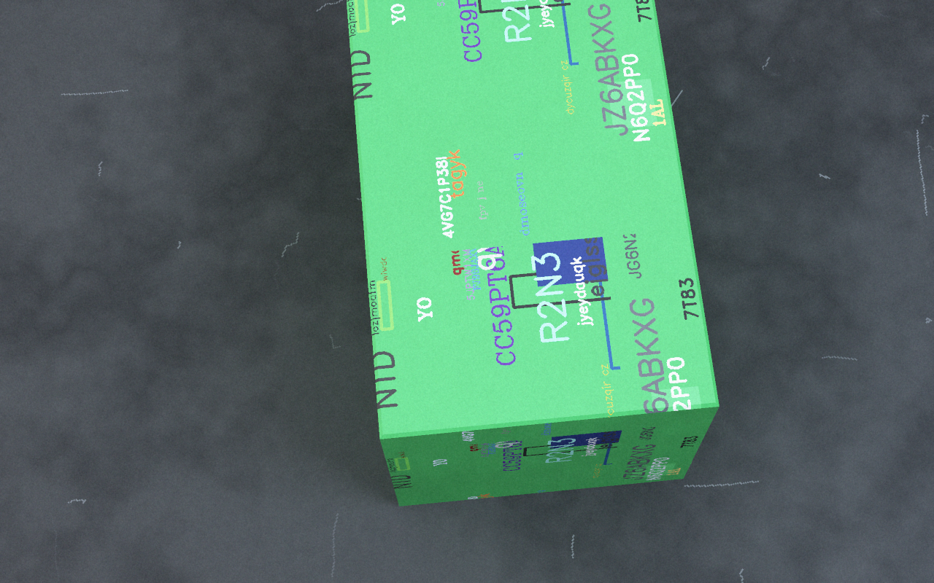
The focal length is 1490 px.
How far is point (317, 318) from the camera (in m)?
0.425
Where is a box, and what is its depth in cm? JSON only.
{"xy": [526, 248], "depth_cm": 35.3}
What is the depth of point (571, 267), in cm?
35.1
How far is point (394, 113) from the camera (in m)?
0.366
